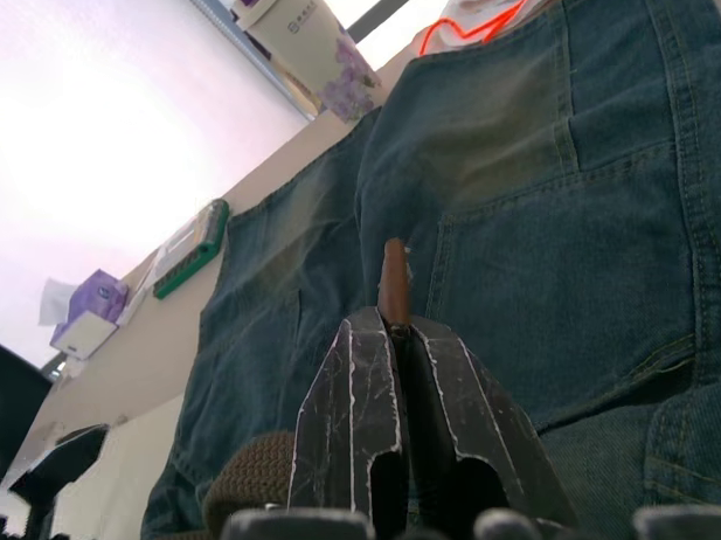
nearer the camera? point [180, 175] or point [645, 365]
point [645, 365]
Depth to point [46, 487], please.
10.9in
Give the depth of point [604, 518] relative to the camera.
5.9in
depth of point [527, 303]
9.5in
how far away is point [261, 92] from the camera in this shot
32.5in
